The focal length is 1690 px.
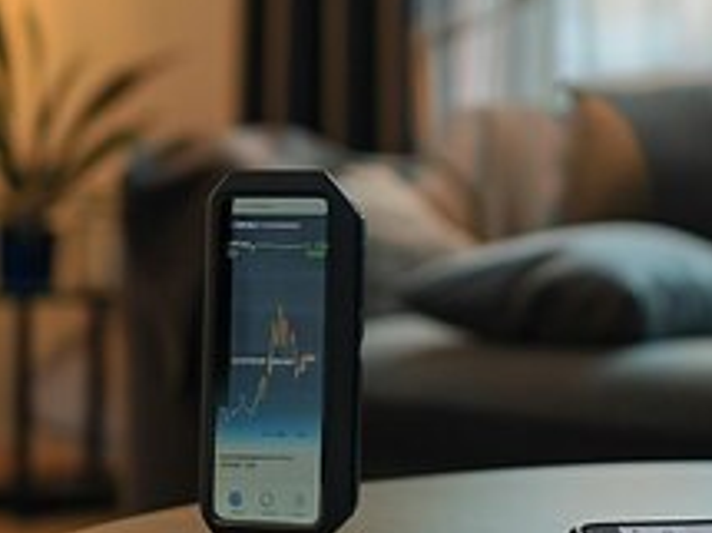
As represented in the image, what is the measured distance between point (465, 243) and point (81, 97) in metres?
1.79

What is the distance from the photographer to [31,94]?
423 cm

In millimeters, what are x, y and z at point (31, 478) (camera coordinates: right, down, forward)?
(-641, 420, 3457)

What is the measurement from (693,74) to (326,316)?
68.8 inches

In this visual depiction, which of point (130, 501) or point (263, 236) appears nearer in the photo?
point (263, 236)

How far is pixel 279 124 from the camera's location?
11.2 ft

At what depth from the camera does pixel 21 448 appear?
10.6ft

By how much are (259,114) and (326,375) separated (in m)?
2.55

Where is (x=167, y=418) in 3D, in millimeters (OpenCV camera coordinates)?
(-262, 213, 2415)

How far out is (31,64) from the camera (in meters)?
4.25

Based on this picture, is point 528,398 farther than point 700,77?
No

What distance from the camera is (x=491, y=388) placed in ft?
6.56

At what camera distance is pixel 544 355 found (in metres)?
2.03

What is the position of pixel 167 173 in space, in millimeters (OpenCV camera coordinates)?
(-271, -135, 2473)

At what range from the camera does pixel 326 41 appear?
3.41 m

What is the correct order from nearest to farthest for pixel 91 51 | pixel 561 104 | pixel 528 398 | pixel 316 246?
pixel 316 246, pixel 528 398, pixel 561 104, pixel 91 51

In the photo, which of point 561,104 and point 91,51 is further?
point 91,51

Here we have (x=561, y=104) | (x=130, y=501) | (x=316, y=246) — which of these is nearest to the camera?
(x=316, y=246)

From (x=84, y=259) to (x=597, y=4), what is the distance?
153 centimetres

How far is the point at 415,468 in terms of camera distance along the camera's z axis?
6.75ft

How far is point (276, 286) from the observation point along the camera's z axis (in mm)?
991

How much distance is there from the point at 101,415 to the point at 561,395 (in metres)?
1.72

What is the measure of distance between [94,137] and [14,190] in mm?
637
